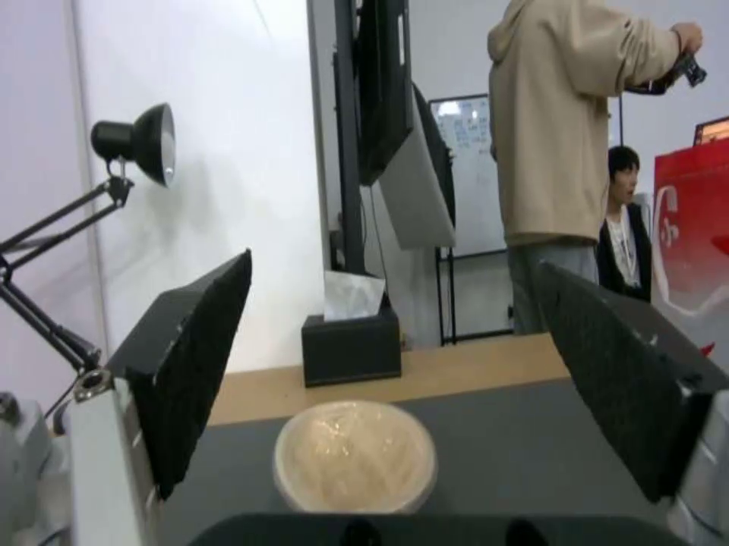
Operator: Find the depth of pixel (127, 133). In cm, please.
Robot: about 69.8 cm
Operator: Which one is closer up, pixel (408, 327) or pixel (620, 359)?
Robot: pixel (620, 359)
Operator: So how far away from us is pixel (34, 190) in this picture in cm?
Robot: about 82.9 cm
Operator: does pixel (209, 301) sit further than 4.3 cm away from the lens
Robot: yes
Operator: How far from the camera would you say pixel (347, 457) is in cm?
Robot: about 42.3 cm
Operator: Based on this photo, what's the distance between pixel (408, 327) and pixel (34, 190) in cm?
Robot: about 264.0 cm
